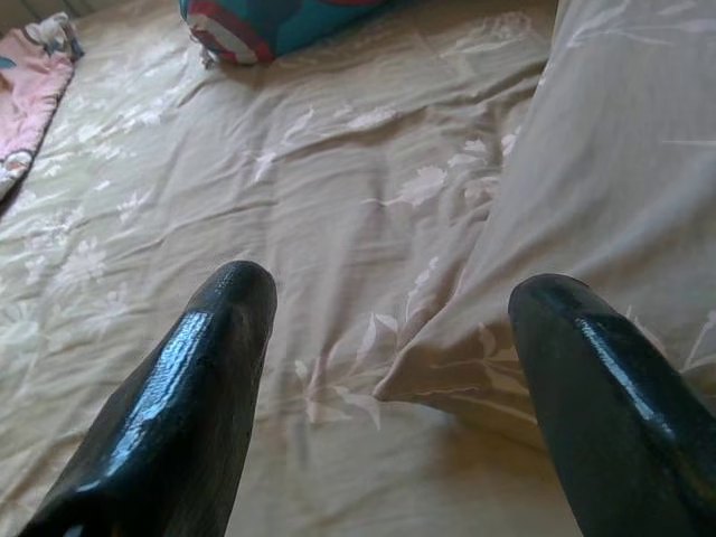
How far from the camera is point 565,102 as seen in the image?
401mm

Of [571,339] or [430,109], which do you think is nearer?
[571,339]

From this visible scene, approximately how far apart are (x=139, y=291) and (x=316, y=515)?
331mm

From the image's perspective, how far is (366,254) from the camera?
0.47 metres

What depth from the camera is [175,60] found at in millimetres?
882

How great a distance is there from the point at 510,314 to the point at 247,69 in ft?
2.59

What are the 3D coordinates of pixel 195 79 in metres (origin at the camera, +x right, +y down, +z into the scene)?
(-0.305, -0.345, 0.803)

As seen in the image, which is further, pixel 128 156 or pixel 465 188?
pixel 128 156

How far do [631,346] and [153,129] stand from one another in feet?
2.66

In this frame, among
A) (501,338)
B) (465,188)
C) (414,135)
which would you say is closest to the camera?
(501,338)

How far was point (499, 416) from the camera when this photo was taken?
316mm

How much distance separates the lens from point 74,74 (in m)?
0.94

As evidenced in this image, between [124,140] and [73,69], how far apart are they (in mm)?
377

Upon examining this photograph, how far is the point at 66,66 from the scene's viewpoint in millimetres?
942

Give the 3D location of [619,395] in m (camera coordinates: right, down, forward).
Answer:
(0.037, 0.018, 0.063)

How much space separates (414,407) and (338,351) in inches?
3.33

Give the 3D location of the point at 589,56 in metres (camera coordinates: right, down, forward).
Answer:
(0.220, -0.206, 0.425)

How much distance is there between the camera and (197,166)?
25.16 inches

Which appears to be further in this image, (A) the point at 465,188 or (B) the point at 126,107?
(B) the point at 126,107

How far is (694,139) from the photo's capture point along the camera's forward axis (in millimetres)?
315

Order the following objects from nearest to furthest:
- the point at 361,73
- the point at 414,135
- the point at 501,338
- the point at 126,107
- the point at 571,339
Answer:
the point at 571,339, the point at 501,338, the point at 414,135, the point at 361,73, the point at 126,107

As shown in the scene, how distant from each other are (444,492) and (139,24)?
119.9 cm

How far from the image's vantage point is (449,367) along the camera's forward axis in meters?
0.30
